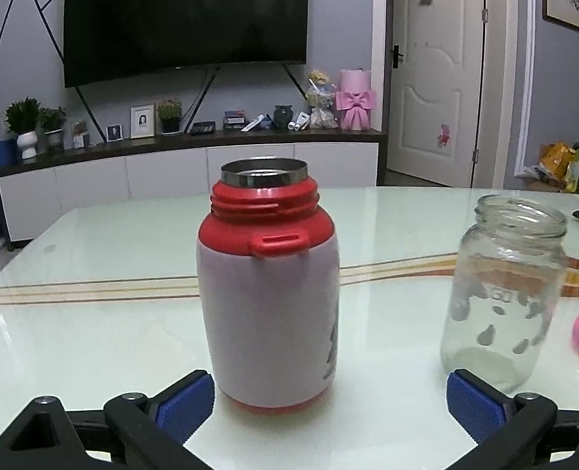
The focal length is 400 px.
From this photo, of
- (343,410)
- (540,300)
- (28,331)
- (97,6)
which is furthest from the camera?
(97,6)

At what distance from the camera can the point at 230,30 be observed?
159.3 cm

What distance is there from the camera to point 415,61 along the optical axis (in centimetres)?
238.4

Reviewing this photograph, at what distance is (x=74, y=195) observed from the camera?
63.16 inches

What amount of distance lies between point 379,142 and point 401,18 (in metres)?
1.377

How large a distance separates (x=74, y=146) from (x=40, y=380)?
71.97 inches

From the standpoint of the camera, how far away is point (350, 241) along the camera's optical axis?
1.479 feet

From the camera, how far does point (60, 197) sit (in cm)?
160.1

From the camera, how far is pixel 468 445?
0.594 ft

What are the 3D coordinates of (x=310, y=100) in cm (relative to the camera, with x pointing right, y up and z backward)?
(8.8, 61.8, -176.4)

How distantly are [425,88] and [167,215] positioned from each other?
7.542 feet

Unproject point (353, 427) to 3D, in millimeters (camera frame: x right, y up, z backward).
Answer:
(34, -107, -203)

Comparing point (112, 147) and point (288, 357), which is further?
point (112, 147)

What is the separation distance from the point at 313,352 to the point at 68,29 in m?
1.958

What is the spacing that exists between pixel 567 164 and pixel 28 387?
2.385 metres

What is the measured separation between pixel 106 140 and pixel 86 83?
315 mm

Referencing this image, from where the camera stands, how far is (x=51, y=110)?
168.7cm

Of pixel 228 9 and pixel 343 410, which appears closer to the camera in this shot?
pixel 343 410

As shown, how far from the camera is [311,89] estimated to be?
174.6 cm

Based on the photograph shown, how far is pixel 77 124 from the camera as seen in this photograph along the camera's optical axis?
173.0 cm

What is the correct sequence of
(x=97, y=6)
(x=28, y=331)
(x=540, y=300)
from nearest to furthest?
(x=540, y=300) < (x=28, y=331) < (x=97, y=6)

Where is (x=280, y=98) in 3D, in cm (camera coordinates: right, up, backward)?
(-5.2, 64.7, -181.3)

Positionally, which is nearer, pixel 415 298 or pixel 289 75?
pixel 415 298
